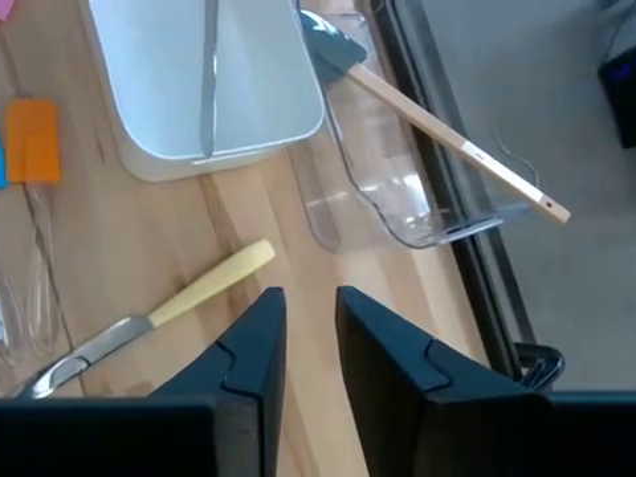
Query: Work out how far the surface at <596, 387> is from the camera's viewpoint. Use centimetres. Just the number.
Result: 188.5
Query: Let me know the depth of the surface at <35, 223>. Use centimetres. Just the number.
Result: 27.4
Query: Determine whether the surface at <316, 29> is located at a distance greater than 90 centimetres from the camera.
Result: No
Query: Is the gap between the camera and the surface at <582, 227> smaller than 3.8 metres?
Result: Yes
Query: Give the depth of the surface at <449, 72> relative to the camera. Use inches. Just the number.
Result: 70.3
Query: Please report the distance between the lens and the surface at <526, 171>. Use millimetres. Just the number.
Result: 1917
